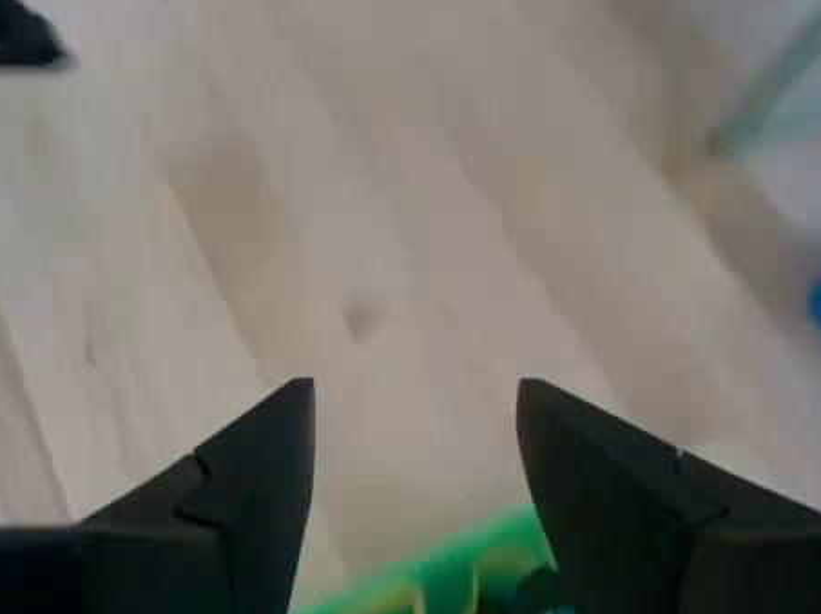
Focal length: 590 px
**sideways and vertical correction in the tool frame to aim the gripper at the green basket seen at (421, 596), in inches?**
It's 0.2 inches right and 3.9 inches down.

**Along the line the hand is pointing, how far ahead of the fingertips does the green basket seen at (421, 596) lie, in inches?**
Around 1.9 inches forward.

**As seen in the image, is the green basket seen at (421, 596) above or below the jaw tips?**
In the image, the green basket seen at (421, 596) is below the jaw tips.

